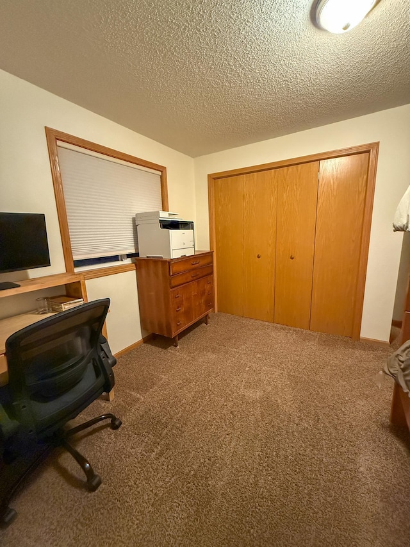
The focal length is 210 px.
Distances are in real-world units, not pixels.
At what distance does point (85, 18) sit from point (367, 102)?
7.26ft

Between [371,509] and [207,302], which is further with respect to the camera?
[207,302]

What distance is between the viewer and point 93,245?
210 centimetres

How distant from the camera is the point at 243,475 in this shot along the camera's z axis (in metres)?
1.16

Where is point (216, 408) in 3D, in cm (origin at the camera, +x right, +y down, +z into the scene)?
(8, 101, 161)

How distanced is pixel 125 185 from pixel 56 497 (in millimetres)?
2425

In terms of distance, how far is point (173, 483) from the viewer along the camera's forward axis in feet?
3.71

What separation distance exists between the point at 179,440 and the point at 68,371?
2.67ft

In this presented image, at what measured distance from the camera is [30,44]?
4.02 feet

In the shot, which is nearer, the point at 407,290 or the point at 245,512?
the point at 245,512

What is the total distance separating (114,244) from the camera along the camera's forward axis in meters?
2.29

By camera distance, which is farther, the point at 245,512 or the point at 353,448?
the point at 353,448

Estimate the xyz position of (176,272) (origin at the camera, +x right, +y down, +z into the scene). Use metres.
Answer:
(-0.31, -0.01, 2.30)

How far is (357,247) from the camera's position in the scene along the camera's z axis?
2.34m

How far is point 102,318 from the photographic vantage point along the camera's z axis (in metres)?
1.23

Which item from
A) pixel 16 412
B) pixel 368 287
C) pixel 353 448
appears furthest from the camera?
pixel 368 287

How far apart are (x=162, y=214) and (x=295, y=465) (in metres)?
2.17

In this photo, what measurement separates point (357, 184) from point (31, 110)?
2.97 metres

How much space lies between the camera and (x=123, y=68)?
1.43m

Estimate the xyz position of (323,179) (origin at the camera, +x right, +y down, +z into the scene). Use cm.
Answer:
(133, -105, 240)

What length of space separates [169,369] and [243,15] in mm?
2521

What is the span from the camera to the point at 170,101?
1.80m

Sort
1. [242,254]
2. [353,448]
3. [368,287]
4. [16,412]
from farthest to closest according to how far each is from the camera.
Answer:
[242,254] > [368,287] > [353,448] > [16,412]
